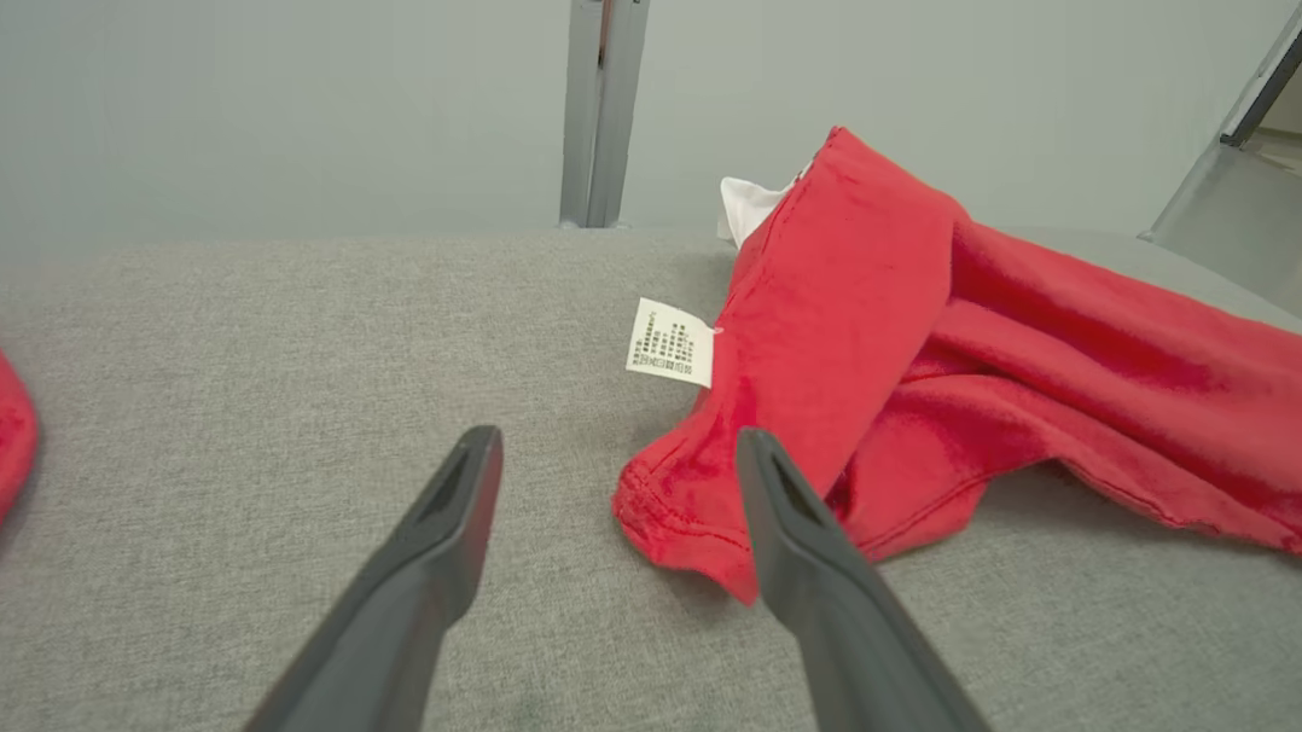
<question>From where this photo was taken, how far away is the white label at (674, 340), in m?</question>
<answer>Estimated at 0.200 m.</answer>
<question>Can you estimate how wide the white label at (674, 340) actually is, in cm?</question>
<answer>Looks like 2.9 cm.</answer>
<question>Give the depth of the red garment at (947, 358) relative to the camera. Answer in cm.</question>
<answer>Close to 23.4 cm.</answer>
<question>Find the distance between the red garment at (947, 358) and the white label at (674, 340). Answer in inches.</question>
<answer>I get 4.7 in.</answer>
